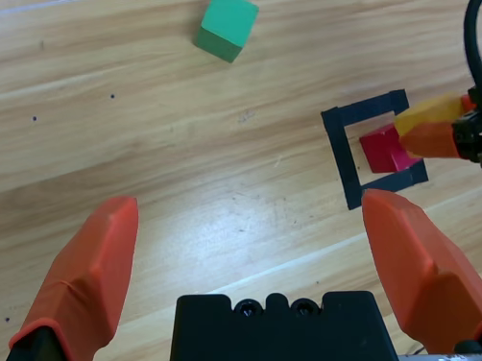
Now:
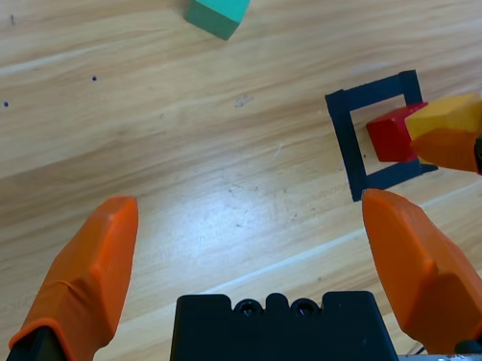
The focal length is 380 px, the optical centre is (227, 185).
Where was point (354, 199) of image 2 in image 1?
[349, 207]
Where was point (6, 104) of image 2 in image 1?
[34, 118]
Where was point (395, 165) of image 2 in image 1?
[387, 176]
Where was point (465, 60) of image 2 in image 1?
[450, 81]
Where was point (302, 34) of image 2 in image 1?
[300, 57]
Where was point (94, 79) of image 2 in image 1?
[112, 96]
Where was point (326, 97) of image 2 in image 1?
[322, 113]
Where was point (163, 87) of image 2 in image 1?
[174, 104]
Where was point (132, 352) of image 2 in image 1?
[142, 348]
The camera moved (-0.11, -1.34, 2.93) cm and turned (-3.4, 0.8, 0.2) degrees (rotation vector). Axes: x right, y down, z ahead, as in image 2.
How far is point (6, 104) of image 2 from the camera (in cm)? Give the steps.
Match in image 1: (34, 118)
Lens distortion: small
Corrected for the turn = (34, 118) rotated by (3.4, -0.8, -0.2) degrees = (25, 95)
Parallax in x = 25 - 6 = 19 px
Pixels from centre = 25 - 227 = -202 px
Depth = (focal length * move right - pixels from centre * move ahead) / parallax = (380 * (-0.11) - (-202) * 2.93) / 19 = (-41.8 - (-591.86)) / 19 = 550.06 / 19 = 29.0 cm
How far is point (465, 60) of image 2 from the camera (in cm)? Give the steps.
Match in image 1: (450, 81)
Lens distortion: small
Corrected for the turn = (450, 81) rotated by (3.4, -0.8, -0.2) degrees = (447, 57)
Parallax in x = 447 - 465 = -18 px
Pixels from centre = 447 - 227 = 220 px
Depth = (focal length * move right - pixels from centre * move ahead) / parallax = (380 * (-0.11) - 220 * 2.93) / (-18) = (-41.8 - 644.6) / (-18) = -686.4 / (-18) = 38.1 cm
